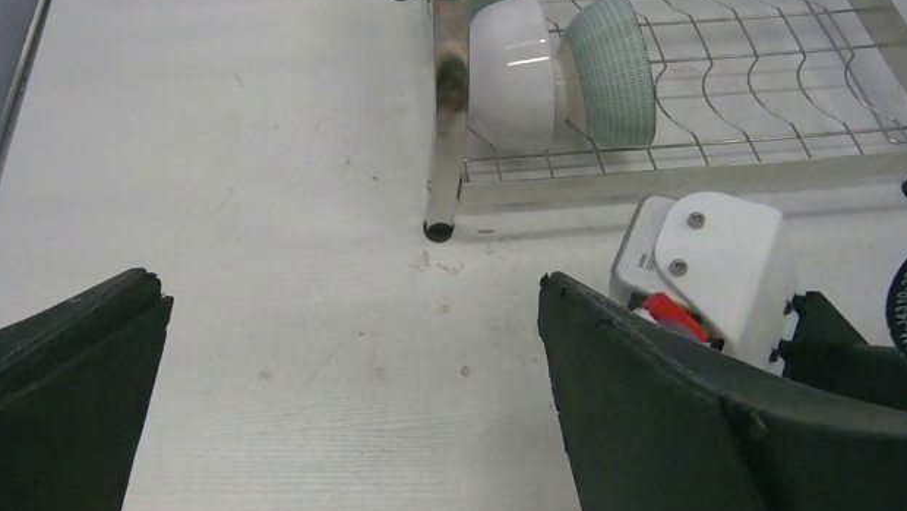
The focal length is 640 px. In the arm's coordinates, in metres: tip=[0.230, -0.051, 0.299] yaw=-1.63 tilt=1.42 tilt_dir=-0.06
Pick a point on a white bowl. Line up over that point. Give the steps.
White bowl: pixel (514, 72)
Where the gripper would land: (367, 472)
Error right in the image ≈ 0.092 m
Error up in the image ≈ 0.219 m
Image right, in the arm's axes = (cos(yaw), sin(yaw)) = (cos(-1.63), sin(-1.63)) = (-0.059, -0.998)
Image up, in the arm's axes = (-sin(yaw), cos(yaw)) = (0.998, -0.059)
Move = error right · image right + error up · image up = 0.092 · (-0.059, -0.998) + 0.219 · (0.998, -0.059) = (0.213, -0.105) m
Target = tip + move = (0.230, -0.051) + (0.213, -0.105) = (0.443, -0.156) m
Length of the move = √(0.213² + (-0.105)²) = 0.237 m
Lined up already (within 0.02 m)? 0.237 ≥ 0.02, so no
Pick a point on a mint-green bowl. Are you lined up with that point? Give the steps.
Mint-green bowl: pixel (607, 72)
Where the gripper would land: (367, 472)
Error right in the image ≈ 0.154 m
Error up in the image ≈ 0.225 m
Image right, in the arm's axes = (cos(yaw), sin(yaw)) = (cos(-1.63), sin(-1.63)) = (-0.059, -0.998)
Image up, in the arm's axes = (-sin(yaw), cos(yaw)) = (0.998, -0.059)
Move = error right · image right + error up · image up = 0.154 · (-0.059, -0.998) + 0.225 · (0.998, -0.059) = (0.215, -0.167) m
Target = tip + move = (0.230, -0.051) + (0.215, -0.167) = (0.445, -0.218) m
Length of the move = √(0.215² + (-0.167)²) = 0.272 m
Lined up (within 0.02 m)? 0.272 ≥ 0.02, so no
